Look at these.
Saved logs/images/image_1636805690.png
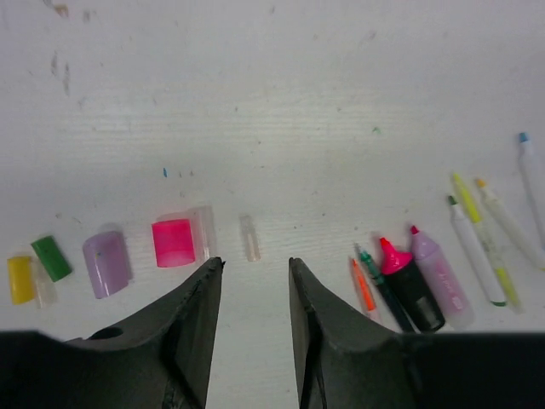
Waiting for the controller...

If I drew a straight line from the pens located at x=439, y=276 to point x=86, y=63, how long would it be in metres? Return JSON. {"answer_m": 0.299}
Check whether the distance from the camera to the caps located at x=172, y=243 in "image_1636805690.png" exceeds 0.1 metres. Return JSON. {"answer": true}
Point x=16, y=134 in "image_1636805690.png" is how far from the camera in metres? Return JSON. {"answer_m": 0.213}
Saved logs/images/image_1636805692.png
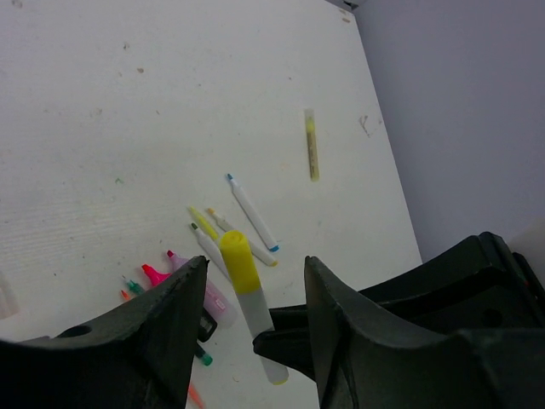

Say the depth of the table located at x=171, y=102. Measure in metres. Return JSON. {"answer_m": 0.365}
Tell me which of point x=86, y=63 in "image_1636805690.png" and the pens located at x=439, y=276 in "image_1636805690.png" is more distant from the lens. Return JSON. {"answer": "pens located at x=439, y=276 in \"image_1636805690.png\""}
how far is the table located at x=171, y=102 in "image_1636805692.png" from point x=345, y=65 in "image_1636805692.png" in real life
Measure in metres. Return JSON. {"answer_m": 0.416}
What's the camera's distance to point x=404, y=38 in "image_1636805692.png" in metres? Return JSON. {"answer_m": 0.720}
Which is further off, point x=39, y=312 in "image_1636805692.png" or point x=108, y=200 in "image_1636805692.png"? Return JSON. {"answer": "point x=108, y=200 in \"image_1636805692.png\""}
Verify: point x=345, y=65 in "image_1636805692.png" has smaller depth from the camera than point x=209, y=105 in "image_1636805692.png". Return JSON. {"answer": false}
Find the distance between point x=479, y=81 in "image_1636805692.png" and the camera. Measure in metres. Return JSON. {"answer_m": 0.636}
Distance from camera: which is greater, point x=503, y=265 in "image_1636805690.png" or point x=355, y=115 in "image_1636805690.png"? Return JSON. {"answer": "point x=503, y=265 in \"image_1636805690.png\""}
